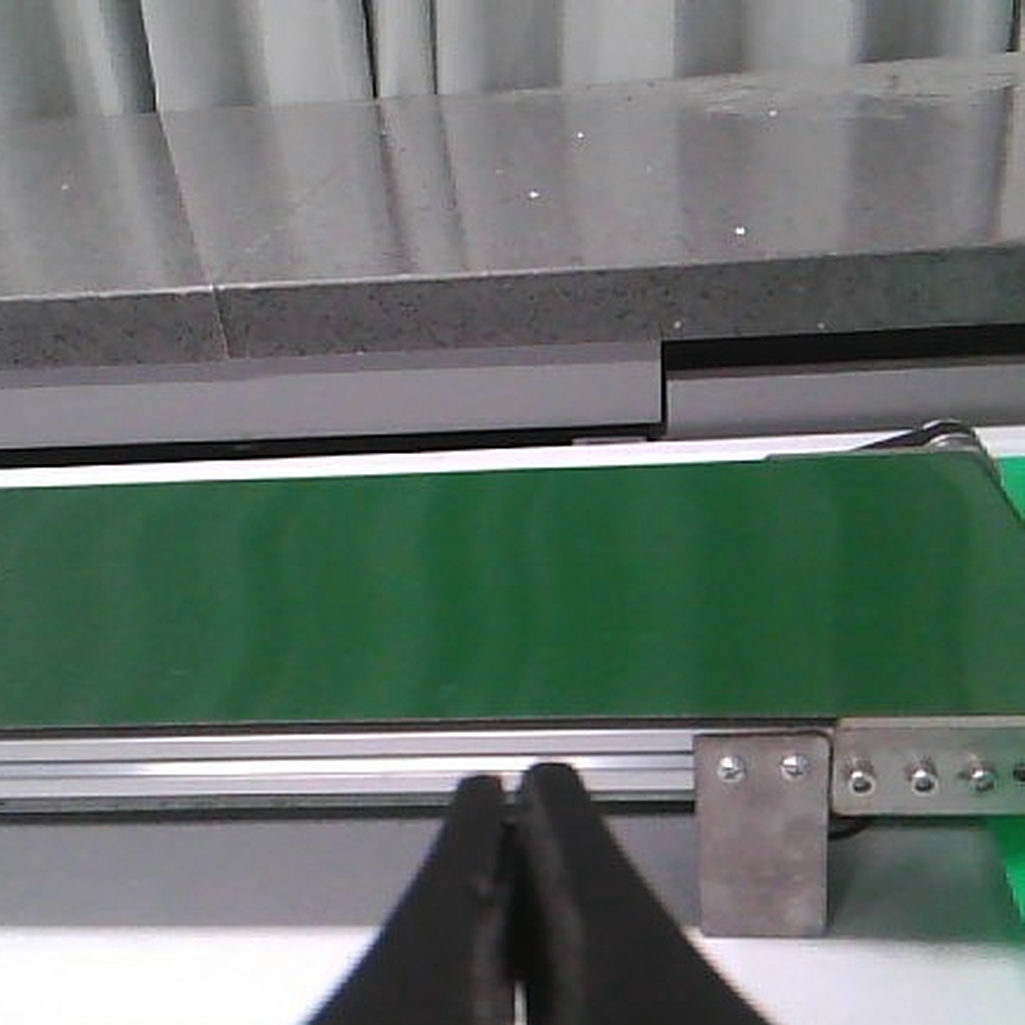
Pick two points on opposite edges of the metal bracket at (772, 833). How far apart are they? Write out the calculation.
Real span ≈ 3.3 cm
Opposite edges: (700, 833), (827, 833)
Span in pixels = 827 - 700 = 127 px
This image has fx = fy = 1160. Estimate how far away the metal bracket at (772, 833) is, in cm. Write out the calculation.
Depth = focal length * real span / span in pixels = 1160 * 3.3 / 127 = 30.1 cm
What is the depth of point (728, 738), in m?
0.295
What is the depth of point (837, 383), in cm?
60.3
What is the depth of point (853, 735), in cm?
29.1
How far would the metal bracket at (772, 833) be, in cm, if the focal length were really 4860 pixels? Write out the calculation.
Depth = focal length * real span / span in pixels = 4860 * 3.3 / 127 = 126.3 cm
